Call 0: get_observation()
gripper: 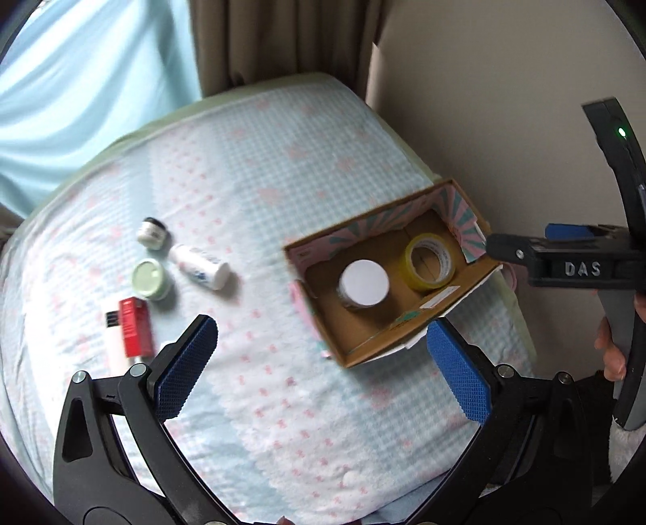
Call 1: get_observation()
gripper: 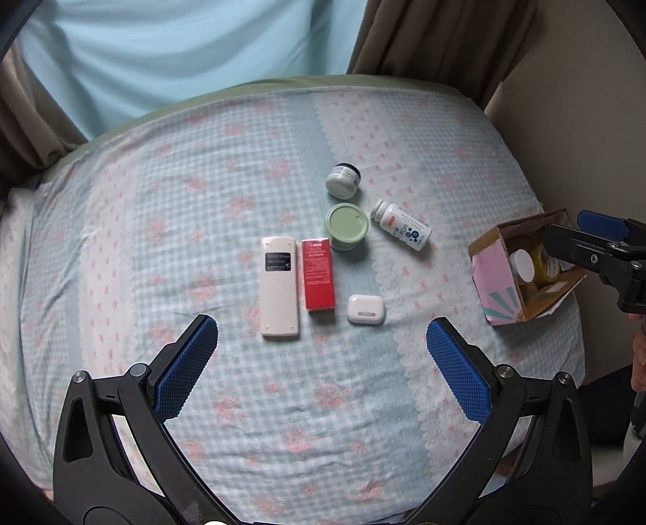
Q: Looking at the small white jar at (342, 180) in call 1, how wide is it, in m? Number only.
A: 0.056
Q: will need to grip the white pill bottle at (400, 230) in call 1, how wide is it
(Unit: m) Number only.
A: 0.047
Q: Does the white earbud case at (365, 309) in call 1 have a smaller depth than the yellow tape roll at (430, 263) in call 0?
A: yep
